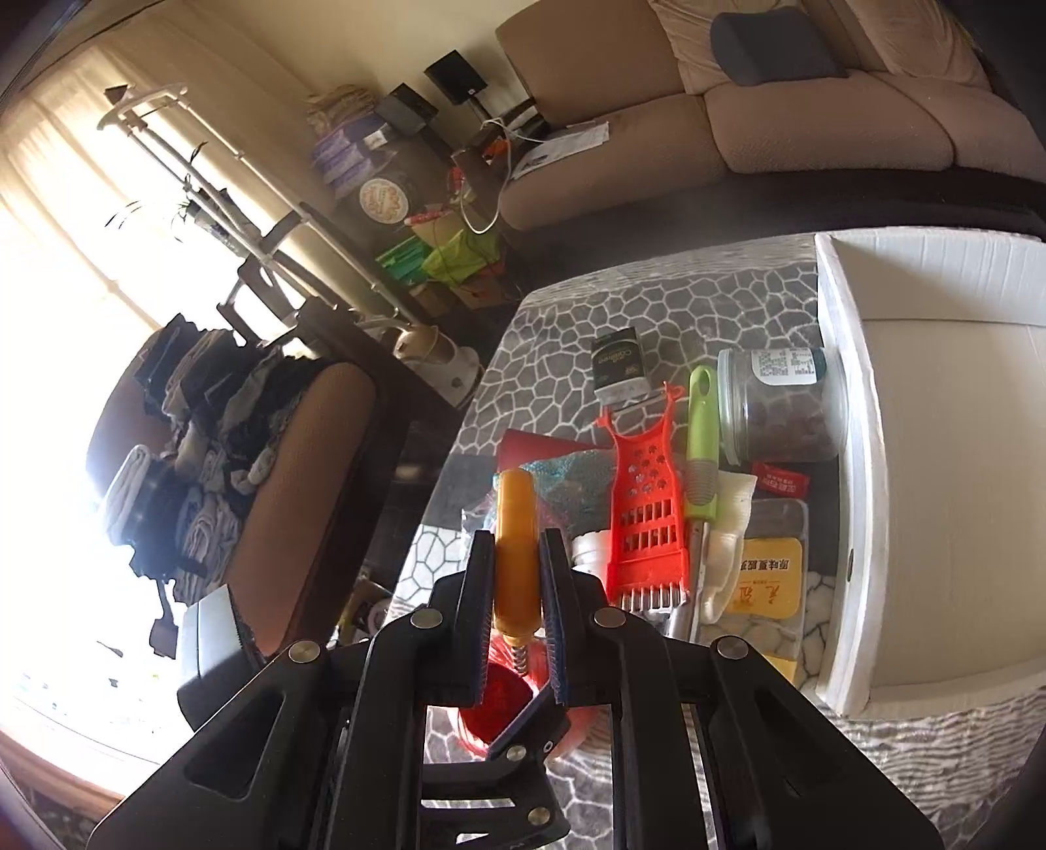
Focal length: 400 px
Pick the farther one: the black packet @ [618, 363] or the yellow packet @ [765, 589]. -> The black packet
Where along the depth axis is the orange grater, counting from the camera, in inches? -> 9.1 inches
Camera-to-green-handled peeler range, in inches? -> 9.1 inches
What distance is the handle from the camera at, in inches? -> 4.4 inches
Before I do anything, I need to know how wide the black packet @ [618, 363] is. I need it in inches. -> 1.9 inches
